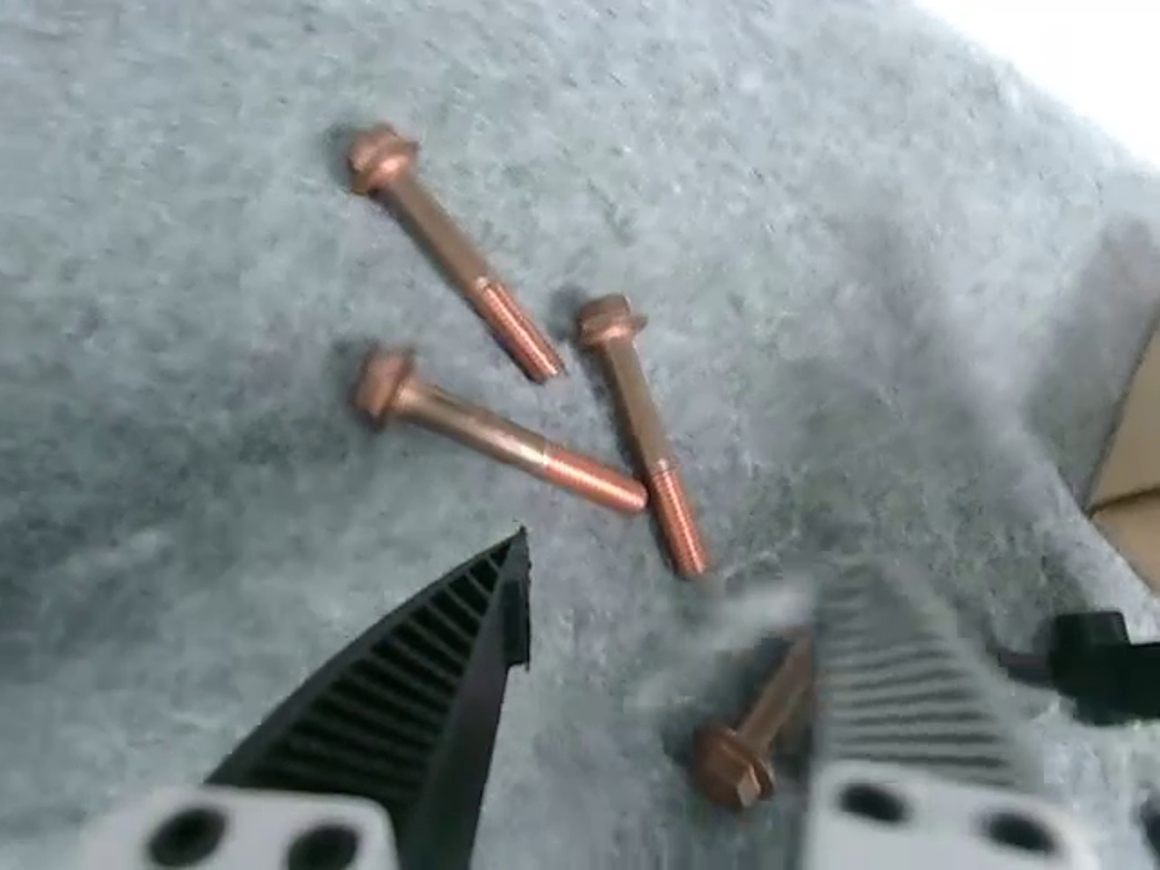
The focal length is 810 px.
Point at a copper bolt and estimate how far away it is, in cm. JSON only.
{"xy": [381, 158], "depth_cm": 19.9}
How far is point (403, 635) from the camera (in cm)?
10.7
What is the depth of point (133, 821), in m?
0.071
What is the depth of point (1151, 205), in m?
0.385
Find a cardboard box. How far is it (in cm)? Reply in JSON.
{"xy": [1126, 497], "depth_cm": 27.2}
